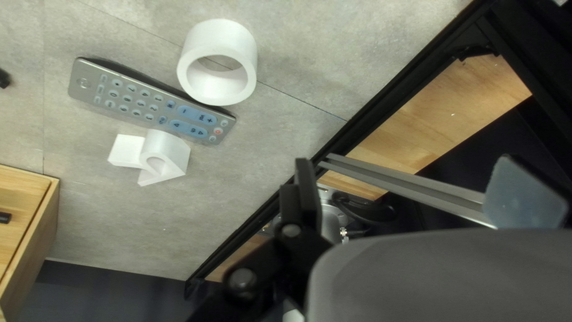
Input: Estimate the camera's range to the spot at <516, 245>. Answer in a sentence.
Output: It's 8.2 centimeters away.
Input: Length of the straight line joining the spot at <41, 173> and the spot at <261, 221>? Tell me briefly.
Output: ~31.4 centimeters
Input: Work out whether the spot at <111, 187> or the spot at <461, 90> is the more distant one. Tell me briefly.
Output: Looks like the spot at <111, 187>.
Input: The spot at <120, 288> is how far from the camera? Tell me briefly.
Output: About 81.0 centimeters.
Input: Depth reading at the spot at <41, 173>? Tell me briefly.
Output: Somewhere near 43.3 centimeters.
